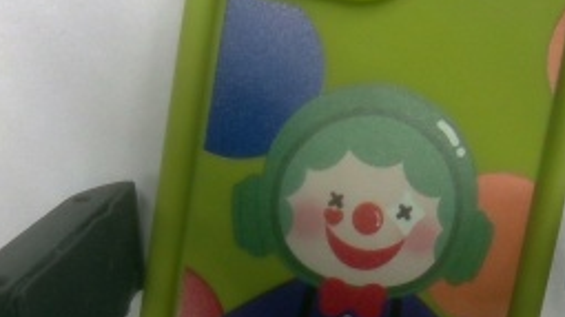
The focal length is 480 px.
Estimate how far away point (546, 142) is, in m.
0.09
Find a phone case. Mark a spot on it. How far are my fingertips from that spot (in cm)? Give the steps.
Where the fingertips would meet: pixel (347, 196), depth ≈ 11.2 cm
Phone case: pixel (386, 63), depth ≈ 8.9 cm
Ahead = object depth − fingertip depth = 8.9 − 11.2 = -2.3 cm
Right of the fingertips ≈ 0.5 cm
Down from the fingertips ≈ -2.6 cm
Straight-line distance = √(ahead² + right² + down²) = √((-2.3)² + 0.5² + (-2.6)²) = 3.5 cm
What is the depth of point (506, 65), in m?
0.09
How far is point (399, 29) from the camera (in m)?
0.09
